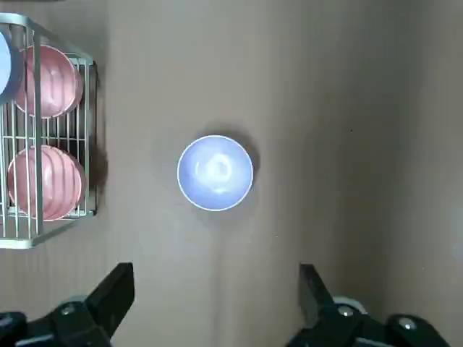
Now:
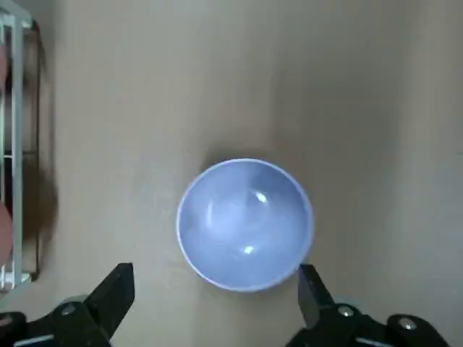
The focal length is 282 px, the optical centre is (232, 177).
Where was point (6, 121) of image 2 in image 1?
[79, 119]
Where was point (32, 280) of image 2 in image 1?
[93, 215]
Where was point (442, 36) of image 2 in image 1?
[331, 59]
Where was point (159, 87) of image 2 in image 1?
[166, 96]
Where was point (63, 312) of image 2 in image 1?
on the gripper
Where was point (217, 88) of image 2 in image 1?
[199, 95]
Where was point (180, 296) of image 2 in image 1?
[181, 220]
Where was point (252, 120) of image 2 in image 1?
[221, 113]
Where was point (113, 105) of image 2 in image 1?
[139, 107]
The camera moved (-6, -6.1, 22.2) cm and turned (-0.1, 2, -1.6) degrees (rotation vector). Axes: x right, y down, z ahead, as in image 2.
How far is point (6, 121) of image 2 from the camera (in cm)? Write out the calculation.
Match in image 1: (79, 119)
Lens distortion: small
Without the rotation = (79, 119) rotated by (0.1, -2, 1.6) degrees = (68, 113)
Shift in x = 68 - 6 = 62 px
Pixels from centre = 68 - 232 = -164 px
Depth = (focal length × move right - pixels from centre × move ahead) / shift = (282 × (-6) - (-164) × 22.2) / 62 = (-1692 - (-3640.8)) / 62 = 1948.8 / 62 = 31.4 cm
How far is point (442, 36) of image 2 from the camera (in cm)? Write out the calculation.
Match in image 1: (331, 59)
Lens distortion: small
Without the rotation = (331, 59) rotated by (0.1, -2, 1.6) degrees = (323, 62)
Shift in x = 323 - 442 = -119 px
Pixels from centre = 323 - 232 = 91 px
Depth = (focal length × move right - pixels from centre × move ahead) / shift = (282 × (-6) - 91 × 22.2) / (-119) = (-1692 - 2020.2) / (-119) = -3712.2 / (-119) = 31.2 cm
